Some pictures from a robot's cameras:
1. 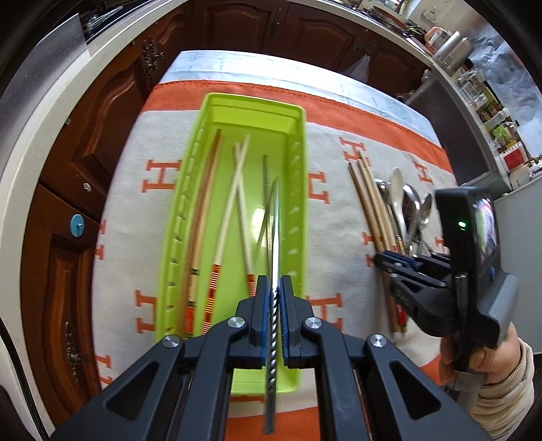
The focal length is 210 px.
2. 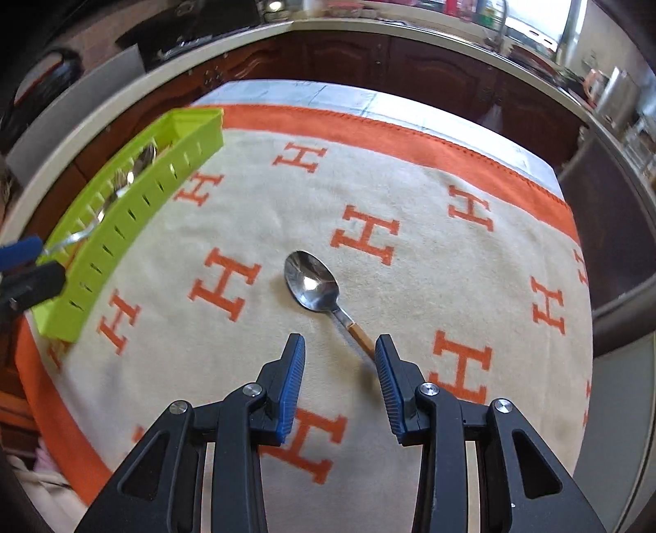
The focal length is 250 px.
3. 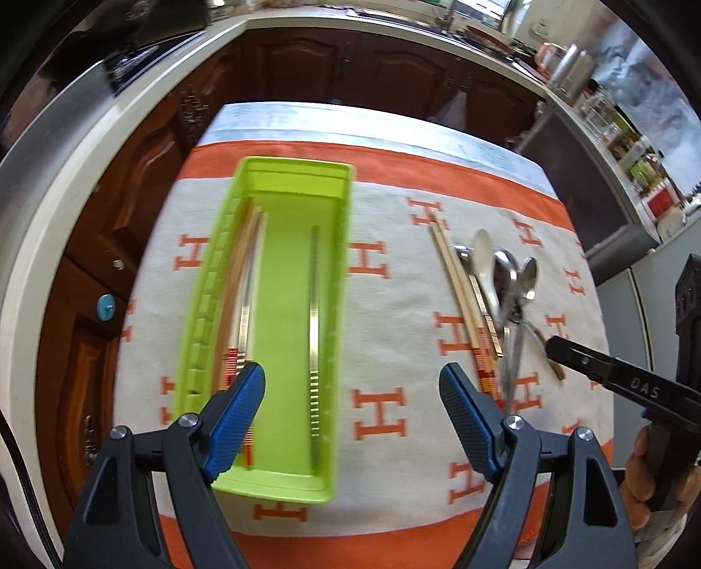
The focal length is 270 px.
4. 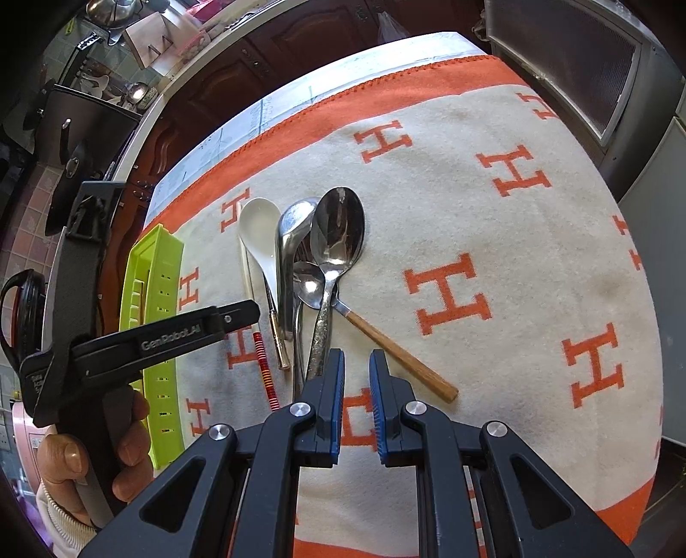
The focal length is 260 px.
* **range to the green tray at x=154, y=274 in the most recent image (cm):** 24.8
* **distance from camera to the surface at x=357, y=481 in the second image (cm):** 11.4
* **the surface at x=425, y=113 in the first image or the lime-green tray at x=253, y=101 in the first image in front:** lime-green tray at x=253, y=101 in the first image
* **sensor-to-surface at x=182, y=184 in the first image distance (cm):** 17.5
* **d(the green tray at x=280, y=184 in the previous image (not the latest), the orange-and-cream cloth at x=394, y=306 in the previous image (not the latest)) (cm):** 18.2
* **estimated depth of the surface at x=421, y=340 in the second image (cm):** 15.5
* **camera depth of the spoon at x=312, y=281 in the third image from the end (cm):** 16.3
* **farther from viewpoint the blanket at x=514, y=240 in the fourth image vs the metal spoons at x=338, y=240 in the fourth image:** metal spoons
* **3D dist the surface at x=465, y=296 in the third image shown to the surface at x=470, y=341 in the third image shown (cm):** 5.0
